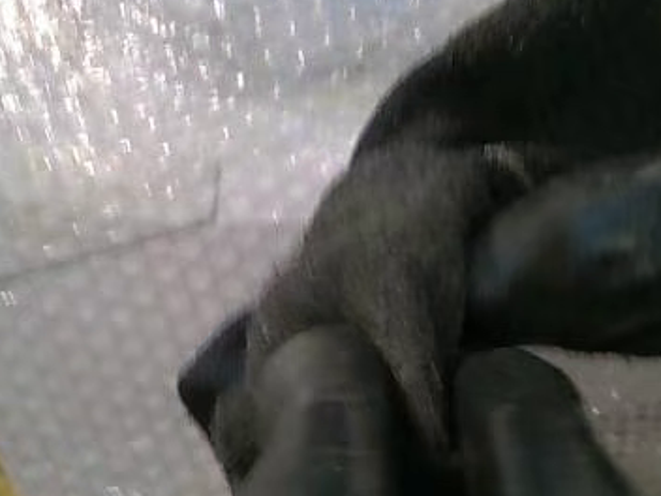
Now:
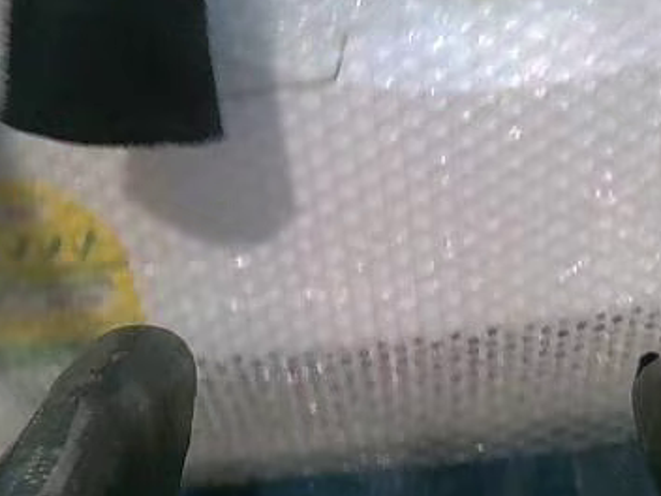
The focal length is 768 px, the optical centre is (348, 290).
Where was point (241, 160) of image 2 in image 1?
[118, 328]
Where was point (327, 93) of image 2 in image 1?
[207, 236]
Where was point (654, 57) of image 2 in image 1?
hidden
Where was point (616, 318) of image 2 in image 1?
hidden
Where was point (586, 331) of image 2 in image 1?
hidden
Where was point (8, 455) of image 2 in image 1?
on the gripper
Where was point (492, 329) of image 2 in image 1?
hidden
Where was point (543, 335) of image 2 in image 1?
hidden
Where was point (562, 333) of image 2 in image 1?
hidden
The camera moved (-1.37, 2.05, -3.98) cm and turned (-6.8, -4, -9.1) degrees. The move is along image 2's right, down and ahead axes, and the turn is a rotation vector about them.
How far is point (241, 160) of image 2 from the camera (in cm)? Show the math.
Same point in image 1: (118, 328)
Lens distortion: small
Corrected for the turn = (118, 328) rotated by (6.8, 4, 9.1) degrees = (179, 205)
Shift in x = 179 - 241 = -62 px
Pixels from centre = 179 - 348 = -169 px
Depth = (focal length * move right - pixels from centre * move ahead) / shift = (768 * (-1.37) - (-169) * (-3.98)) / (-62) = (-1052.16 - 672.62) / (-62) = -1724.78 / (-62) = 27.8 cm
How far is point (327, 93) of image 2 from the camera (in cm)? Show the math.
Same point in image 1: (207, 236)
Lens distortion: small
Corrected for the turn = (207, 236) rotated by (6.8, 4, 9.1) degrees = (277, 127)
Shift in x = 277 - 327 = -50 px
Pixels from centre = 277 - 348 = -71 px
Depth = (focal length * move right - pixels from centre * move ahead) / shift = (768 * (-1.37) - (-71) * (-3.98)) / (-50) = (-1052.16 - 282.58) / (-50) = -1334.74 / (-50) = 26.7 cm
